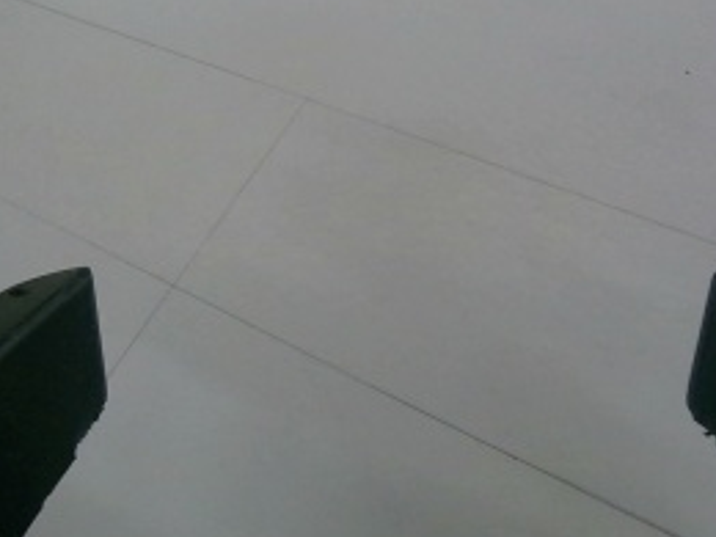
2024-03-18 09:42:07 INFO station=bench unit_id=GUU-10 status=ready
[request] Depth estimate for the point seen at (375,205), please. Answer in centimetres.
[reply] 21.6
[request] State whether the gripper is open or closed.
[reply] The gripper is open.
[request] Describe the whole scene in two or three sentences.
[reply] A plain pale grey-white surface fills most of the view, crossed by a few thin dark lines. Two dark gripper fingers reach in from the left and right edges. Nothing is resting on the surface apart from a tiny dark speck near the upper right.
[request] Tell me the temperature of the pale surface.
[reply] Can't tell from a photo.
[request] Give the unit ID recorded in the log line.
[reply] The unit ID is GUU-10.
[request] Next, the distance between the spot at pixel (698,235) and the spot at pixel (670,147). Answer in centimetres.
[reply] 3.7
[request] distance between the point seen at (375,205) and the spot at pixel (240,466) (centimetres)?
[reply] 9.9
